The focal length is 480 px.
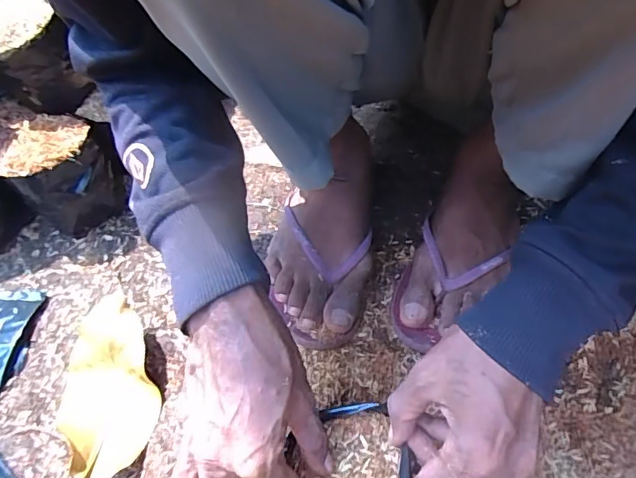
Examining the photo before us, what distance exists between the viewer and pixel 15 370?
0.498m

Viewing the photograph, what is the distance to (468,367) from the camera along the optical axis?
11.35 inches

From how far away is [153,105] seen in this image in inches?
13.30

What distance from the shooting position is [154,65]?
0.326m

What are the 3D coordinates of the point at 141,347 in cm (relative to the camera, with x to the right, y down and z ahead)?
(-15.9, 9.6, 46.9)

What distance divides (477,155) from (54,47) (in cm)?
44.6

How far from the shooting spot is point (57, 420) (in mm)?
467

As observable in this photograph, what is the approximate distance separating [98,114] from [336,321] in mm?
354

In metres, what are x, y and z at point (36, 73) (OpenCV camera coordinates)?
(-0.288, -0.173, 0.507)

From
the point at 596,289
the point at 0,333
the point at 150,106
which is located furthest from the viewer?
the point at 0,333

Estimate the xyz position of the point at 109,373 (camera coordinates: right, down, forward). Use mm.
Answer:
(-189, 120, 475)

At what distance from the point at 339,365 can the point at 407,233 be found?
175 millimetres

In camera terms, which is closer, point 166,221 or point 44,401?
point 166,221

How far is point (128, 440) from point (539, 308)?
36.1 cm

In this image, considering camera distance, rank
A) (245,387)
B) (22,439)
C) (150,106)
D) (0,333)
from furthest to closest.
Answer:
(0,333) > (22,439) > (150,106) > (245,387)

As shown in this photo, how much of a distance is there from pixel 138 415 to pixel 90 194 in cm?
24.4

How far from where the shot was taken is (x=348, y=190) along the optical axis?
49.6cm

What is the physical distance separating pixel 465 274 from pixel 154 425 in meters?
0.318

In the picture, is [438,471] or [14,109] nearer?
[438,471]

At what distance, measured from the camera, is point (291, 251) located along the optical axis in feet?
1.654

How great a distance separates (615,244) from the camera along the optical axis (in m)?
0.271

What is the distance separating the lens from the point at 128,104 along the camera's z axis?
1.120 ft

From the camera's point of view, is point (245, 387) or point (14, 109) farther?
point (14, 109)
